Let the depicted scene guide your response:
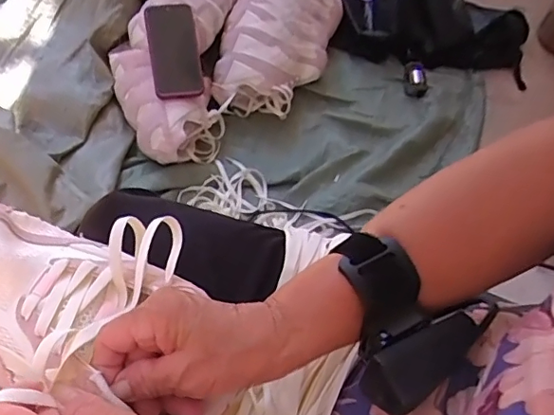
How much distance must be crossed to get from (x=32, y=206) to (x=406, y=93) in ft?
2.55

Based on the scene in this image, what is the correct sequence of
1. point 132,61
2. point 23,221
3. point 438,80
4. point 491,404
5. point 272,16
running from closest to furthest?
point 491,404 < point 23,221 < point 132,61 < point 272,16 < point 438,80

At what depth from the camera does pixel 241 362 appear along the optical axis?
0.27 meters

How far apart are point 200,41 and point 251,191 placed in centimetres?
28.1

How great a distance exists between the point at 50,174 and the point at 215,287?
0.52m

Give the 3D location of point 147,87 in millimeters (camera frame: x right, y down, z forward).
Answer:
(-222, -200, 893)

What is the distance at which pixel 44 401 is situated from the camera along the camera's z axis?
0.26m

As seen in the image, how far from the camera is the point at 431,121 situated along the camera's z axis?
3.463 ft

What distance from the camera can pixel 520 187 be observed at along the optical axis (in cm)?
30.6

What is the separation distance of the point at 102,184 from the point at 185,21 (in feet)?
1.03

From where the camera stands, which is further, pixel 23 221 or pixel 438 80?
pixel 438 80

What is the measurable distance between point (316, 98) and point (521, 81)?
0.43 metres

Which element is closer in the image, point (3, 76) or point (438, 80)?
point (3, 76)

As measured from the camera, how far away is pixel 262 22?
104.3 centimetres

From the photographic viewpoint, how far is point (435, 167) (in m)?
1.03

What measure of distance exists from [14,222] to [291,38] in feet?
2.63

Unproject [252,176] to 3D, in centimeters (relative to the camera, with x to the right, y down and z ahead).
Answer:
(-4.9, -5.3, 96.8)

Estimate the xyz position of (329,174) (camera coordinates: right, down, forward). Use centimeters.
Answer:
(8.8, -5.5, 98.5)

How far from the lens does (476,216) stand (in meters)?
0.31

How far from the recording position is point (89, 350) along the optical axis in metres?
0.28

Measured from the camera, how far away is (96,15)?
1.02 meters

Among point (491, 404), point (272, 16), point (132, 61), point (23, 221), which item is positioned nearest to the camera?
point (491, 404)

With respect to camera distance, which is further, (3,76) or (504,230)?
(3,76)
